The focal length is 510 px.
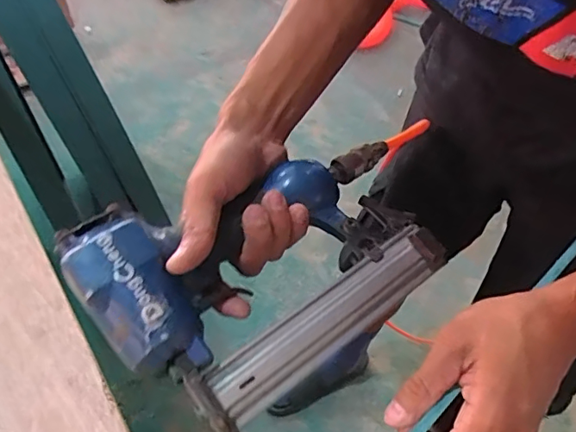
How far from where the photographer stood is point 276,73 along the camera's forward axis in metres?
0.406

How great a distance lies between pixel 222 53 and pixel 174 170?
0.512 m

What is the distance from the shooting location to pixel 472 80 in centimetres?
51.6

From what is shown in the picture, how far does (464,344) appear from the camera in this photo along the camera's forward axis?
0.307 meters

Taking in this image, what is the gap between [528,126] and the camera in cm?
47.4

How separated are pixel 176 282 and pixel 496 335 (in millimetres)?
201

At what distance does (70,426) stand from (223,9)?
193.8 centimetres

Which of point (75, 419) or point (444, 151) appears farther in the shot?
point (444, 151)

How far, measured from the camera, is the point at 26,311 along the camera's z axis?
1.249 feet

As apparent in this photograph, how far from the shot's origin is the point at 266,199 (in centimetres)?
36.2

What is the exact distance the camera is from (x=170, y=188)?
1.633 meters

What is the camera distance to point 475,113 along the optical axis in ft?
1.727

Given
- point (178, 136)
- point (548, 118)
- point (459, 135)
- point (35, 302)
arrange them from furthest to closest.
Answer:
point (178, 136) → point (459, 135) → point (548, 118) → point (35, 302)

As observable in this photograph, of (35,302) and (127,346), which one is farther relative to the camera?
(35,302)

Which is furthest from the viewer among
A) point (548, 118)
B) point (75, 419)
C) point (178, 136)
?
point (178, 136)

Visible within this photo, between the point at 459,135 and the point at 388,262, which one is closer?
the point at 388,262

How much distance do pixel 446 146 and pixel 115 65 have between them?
1.620 meters

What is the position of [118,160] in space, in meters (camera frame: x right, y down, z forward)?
(-0.313, -0.102, 0.956)

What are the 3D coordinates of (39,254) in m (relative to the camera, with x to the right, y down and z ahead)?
(-0.199, 0.031, 0.412)

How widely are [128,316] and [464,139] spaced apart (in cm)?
41.0

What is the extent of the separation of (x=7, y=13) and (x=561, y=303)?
0.852 m

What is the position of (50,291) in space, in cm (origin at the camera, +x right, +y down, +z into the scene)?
(-18.1, 5.8, 39.1)

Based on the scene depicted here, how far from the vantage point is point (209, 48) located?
6.187 feet
